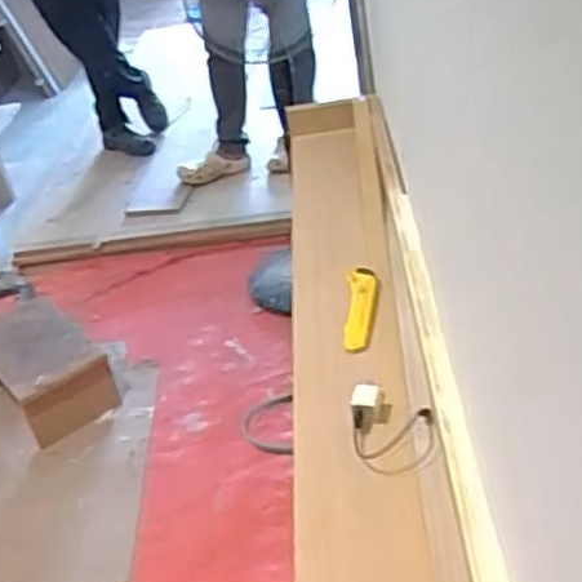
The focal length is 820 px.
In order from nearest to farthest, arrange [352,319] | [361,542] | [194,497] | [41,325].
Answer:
[361,542] → [352,319] → [194,497] → [41,325]

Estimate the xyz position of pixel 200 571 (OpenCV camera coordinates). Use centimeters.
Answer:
(-19.0, 59.1, 176.2)

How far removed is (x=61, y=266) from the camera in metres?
2.769

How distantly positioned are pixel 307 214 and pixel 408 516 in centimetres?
73.9

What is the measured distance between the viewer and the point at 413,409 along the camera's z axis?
31.67 inches

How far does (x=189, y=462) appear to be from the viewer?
80.26 inches

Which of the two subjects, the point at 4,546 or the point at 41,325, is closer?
the point at 4,546

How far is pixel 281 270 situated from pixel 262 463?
69.6 centimetres

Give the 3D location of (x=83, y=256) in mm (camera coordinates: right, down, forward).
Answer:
(-704, -121, 2797)

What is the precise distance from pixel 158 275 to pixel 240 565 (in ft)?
3.939

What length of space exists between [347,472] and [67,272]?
7.023 feet

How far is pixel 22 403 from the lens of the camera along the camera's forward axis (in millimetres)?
2116

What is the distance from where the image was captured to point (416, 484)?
755 mm

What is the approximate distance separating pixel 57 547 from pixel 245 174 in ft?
4.893

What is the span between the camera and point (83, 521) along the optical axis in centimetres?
187.2

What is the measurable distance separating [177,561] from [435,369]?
1182 mm

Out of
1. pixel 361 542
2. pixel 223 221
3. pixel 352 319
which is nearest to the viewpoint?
pixel 361 542

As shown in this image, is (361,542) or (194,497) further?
(194,497)

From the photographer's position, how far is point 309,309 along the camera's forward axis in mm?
1050

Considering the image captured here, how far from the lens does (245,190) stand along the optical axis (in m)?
2.782

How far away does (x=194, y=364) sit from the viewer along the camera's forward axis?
7.626ft

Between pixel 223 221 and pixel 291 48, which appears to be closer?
pixel 291 48

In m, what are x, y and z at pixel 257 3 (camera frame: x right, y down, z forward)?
(-0.079, -0.682, 1.911)
